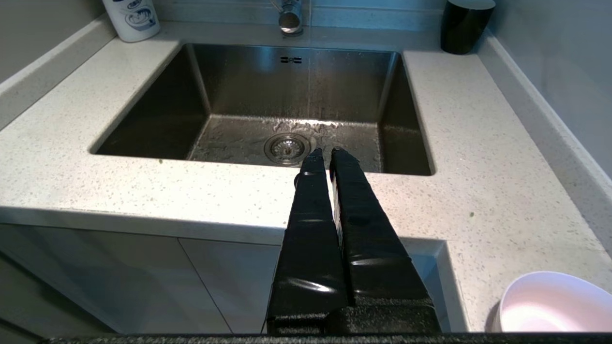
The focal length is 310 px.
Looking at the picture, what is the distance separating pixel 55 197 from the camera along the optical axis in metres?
0.386

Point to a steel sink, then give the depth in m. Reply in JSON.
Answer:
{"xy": [291, 118], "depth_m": 0.833}

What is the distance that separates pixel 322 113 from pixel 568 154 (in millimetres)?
529

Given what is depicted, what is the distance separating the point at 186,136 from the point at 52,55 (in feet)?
0.904

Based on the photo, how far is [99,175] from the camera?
0.412m

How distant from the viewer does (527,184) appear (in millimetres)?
404

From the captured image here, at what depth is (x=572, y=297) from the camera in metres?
0.273

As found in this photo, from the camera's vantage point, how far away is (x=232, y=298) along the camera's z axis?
56.9cm

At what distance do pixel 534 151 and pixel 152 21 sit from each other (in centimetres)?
78.2

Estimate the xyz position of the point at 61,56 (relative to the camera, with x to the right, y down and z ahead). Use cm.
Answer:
(-45.3, -21.5, 57.7)

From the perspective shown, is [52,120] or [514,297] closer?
[514,297]

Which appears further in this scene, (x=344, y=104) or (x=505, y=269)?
(x=344, y=104)

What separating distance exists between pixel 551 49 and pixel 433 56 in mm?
225

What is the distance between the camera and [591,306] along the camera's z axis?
267 millimetres

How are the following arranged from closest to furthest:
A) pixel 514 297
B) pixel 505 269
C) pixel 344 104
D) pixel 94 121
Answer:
pixel 514 297 < pixel 505 269 < pixel 94 121 < pixel 344 104

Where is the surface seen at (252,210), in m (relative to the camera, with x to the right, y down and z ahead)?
(-0.064, 0.046, 0.371)

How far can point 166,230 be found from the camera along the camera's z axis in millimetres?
378

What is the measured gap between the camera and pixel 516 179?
1.346 ft
